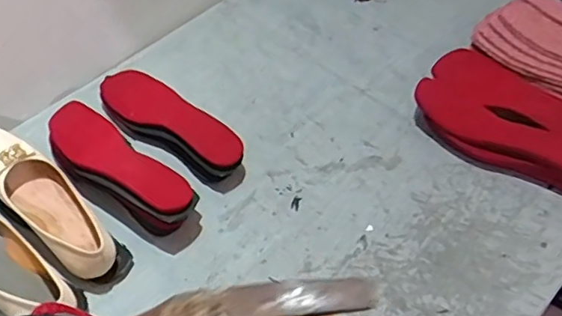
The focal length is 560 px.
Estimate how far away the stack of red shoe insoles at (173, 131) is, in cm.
79.3
